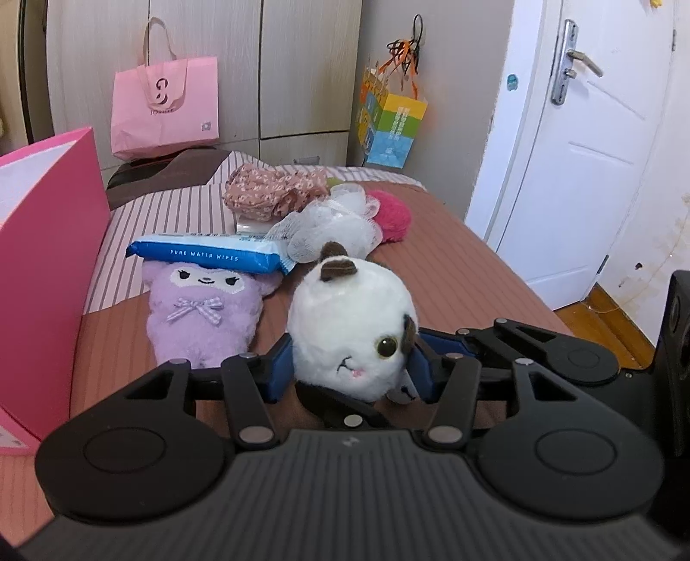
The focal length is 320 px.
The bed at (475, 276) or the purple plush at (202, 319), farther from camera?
the bed
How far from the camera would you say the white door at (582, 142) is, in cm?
65.2 centimetres
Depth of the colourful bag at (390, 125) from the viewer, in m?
0.718 metres
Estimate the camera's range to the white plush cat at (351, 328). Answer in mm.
131 millimetres
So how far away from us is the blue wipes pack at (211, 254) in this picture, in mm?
201 millimetres
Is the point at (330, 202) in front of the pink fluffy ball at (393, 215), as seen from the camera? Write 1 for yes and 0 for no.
1
